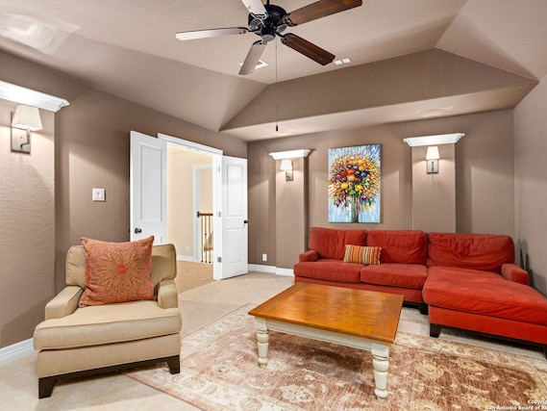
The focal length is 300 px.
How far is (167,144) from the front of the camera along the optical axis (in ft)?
13.2

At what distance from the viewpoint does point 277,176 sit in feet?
17.6

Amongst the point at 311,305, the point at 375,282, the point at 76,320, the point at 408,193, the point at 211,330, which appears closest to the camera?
the point at 76,320

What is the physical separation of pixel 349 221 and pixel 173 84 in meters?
3.28

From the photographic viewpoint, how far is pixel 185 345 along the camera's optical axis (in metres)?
2.63

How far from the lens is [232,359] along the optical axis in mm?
2384

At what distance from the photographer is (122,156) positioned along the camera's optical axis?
344 cm

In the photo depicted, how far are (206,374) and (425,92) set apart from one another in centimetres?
365

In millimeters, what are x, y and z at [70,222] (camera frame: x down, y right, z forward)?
(173, -2028, 2909)

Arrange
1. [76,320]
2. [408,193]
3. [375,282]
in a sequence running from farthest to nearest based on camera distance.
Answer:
1. [408,193]
2. [375,282]
3. [76,320]

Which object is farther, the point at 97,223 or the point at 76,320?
the point at 97,223

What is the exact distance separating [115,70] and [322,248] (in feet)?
11.4

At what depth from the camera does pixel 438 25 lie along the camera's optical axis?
2954 mm

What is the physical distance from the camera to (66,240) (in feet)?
9.44

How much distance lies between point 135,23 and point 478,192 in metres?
4.49

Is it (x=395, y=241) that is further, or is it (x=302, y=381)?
(x=395, y=241)

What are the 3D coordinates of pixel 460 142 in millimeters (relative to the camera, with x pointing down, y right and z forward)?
(-860, 2572, 4243)

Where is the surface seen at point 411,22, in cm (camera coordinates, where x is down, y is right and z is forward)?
(-171, 130, 287)

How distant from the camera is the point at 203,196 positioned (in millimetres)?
7329

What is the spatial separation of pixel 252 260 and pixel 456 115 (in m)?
4.03

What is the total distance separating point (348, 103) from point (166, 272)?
3.01 m

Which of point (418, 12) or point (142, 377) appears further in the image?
point (418, 12)

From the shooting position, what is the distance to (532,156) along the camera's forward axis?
343 cm
